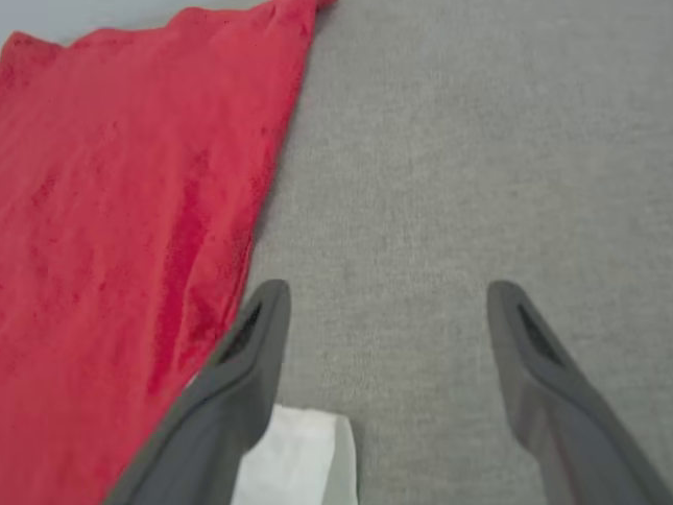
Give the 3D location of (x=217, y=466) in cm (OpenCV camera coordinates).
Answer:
(-1.7, 3.0, 7.3)

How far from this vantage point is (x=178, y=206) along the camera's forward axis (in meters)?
0.27

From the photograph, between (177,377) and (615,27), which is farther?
(615,27)

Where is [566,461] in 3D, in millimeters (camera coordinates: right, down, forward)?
(32, 29, 67)

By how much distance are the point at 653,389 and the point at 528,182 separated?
0.331 feet

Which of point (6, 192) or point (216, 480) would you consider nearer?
point (216, 480)

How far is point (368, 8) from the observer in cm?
34.0

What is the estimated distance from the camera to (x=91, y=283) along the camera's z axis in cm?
26.1

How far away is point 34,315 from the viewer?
0.860ft

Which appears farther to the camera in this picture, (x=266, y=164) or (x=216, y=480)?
(x=266, y=164)

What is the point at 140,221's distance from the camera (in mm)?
275

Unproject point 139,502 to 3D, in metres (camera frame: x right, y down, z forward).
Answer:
(-0.025, 0.031, 0.064)

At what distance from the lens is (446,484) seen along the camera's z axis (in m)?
0.17

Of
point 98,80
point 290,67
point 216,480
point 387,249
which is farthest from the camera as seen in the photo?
point 98,80

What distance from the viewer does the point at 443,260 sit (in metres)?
0.21

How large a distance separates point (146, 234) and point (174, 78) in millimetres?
136

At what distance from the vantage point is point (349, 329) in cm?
21.0

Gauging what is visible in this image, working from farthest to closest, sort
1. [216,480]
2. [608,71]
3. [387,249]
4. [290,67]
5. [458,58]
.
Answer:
[290,67]
[458,58]
[608,71]
[387,249]
[216,480]

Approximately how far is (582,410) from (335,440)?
0.12 metres

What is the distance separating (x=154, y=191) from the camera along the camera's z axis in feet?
0.94

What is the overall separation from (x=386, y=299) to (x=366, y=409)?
4.6 cm

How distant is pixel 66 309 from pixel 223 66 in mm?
182

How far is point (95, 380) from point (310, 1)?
26.4 centimetres
